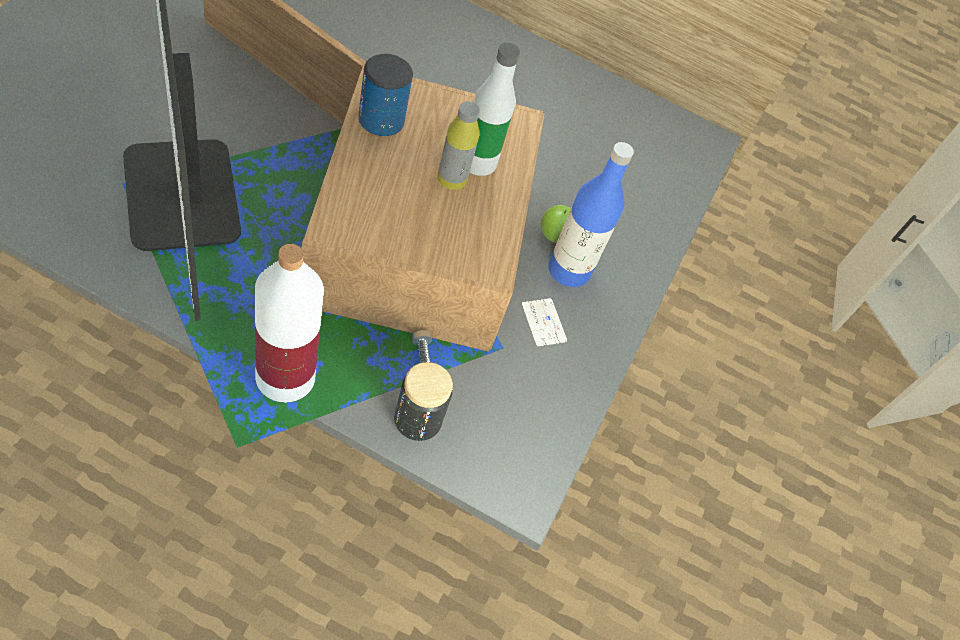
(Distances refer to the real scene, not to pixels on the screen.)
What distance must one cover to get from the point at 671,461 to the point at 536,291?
1093 mm

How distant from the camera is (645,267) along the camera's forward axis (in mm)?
1706

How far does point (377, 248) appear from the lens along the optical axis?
55.75 inches

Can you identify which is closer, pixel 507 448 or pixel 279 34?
pixel 507 448

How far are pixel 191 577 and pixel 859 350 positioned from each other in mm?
1962

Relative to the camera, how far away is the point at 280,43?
171.4 cm

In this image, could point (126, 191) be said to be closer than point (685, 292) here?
Yes

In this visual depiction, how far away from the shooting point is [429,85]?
5.298ft

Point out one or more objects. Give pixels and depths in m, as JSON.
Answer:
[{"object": "bottle", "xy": [287, 326], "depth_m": 1.261}]

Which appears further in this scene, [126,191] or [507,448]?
[126,191]

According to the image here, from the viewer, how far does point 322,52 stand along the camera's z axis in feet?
5.43

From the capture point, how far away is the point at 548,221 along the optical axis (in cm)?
165.7

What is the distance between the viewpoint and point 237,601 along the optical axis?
84.96 inches

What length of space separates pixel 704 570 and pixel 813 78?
6.475 feet

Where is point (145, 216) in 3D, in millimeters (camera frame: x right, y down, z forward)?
(-533, -165, 1553)

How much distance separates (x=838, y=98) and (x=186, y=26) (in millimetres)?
2495

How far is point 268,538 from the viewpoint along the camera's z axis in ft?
7.37

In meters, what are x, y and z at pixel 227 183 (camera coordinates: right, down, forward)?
(-0.420, -0.227, 1.619)
